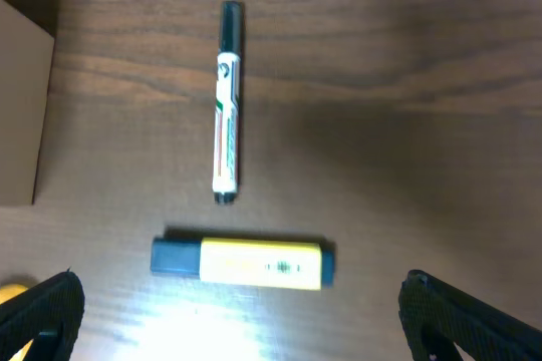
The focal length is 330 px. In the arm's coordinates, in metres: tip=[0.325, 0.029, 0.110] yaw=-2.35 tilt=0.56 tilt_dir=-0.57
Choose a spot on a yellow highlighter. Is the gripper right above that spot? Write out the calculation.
Yellow highlighter: at (272, 264)
Where the gripper would land: (263, 256)
Offset right in the image ≈ 0.005 m
Offset up in the image ≈ -0.005 m
Image right, in the arm's axes = (cos(yaw), sin(yaw)) = (cos(-2.35), sin(-2.35)) = (-0.703, -0.711)
Image up, in the arm's axes = (-sin(yaw), cos(yaw)) = (0.711, -0.703)
Move = offset right × image right + offset up × image up = 0.005 × (-0.703, -0.711) + (-0.005) × (0.711, -0.703) = (-0.007, 0.000) m
Goal = tip + move = (0.325, 0.029) + (-0.007, 0.000) = (0.318, 0.029) m
Length of the move = √((-0.007)² + 0.000²) = 0.007 m
Lined up (within 0.02 m)? 0.007 < 0.02, so yes
